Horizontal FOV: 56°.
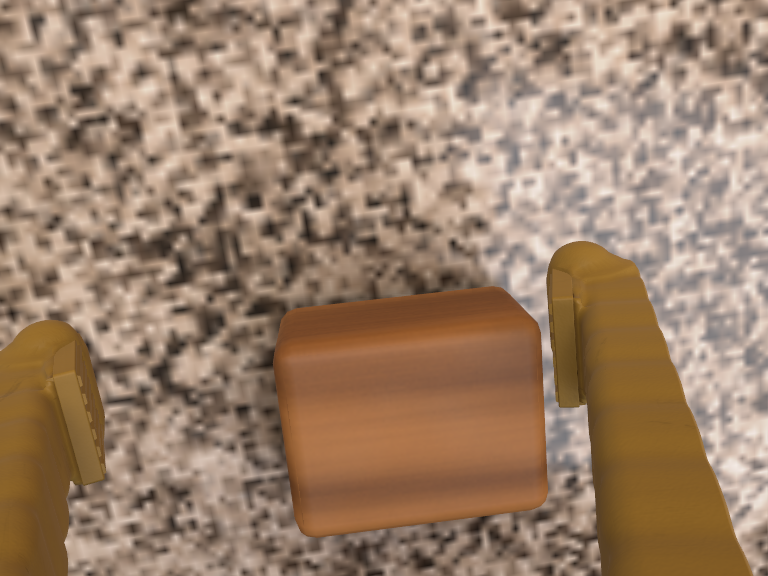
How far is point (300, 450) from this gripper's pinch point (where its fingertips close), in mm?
57

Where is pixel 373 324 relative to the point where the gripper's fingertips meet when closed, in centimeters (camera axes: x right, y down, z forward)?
(1.5, -0.3, 4.3)

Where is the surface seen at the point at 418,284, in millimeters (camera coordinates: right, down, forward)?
(15, -2, 318)

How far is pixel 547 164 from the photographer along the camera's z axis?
31.0 centimetres

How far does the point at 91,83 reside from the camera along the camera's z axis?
288 mm

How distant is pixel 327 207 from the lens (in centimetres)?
30.7

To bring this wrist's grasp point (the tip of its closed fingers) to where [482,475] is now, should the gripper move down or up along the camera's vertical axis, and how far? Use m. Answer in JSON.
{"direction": "down", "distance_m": 0.054}

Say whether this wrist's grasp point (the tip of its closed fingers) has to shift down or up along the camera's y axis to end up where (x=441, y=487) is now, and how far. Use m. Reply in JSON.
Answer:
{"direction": "down", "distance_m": 0.059}

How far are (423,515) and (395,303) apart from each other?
0.084m

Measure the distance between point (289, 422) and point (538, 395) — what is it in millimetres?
92

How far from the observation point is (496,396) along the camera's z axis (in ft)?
0.880

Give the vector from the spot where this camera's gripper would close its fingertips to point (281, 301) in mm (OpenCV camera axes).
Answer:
(-26, -11, 83)

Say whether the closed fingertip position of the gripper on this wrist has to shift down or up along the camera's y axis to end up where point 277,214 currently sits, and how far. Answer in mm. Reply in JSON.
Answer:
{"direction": "up", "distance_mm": 47}

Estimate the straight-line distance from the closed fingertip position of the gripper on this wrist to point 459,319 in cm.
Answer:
6.1

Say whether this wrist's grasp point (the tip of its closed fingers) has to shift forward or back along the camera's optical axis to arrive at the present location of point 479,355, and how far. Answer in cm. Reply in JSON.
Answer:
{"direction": "forward", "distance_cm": 3.1}

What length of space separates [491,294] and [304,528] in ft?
0.387

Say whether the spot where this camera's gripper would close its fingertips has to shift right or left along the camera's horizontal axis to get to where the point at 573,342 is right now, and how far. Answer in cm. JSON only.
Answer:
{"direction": "right", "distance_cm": 6.9}

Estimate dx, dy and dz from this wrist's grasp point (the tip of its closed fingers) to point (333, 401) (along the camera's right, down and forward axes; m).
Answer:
(0.000, 0.025, 0.031)

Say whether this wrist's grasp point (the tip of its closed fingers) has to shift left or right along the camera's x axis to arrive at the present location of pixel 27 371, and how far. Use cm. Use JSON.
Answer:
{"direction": "left", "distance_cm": 7.7}

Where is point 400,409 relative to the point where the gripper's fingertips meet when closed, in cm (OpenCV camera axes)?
(2.5, 2.8, 3.4)
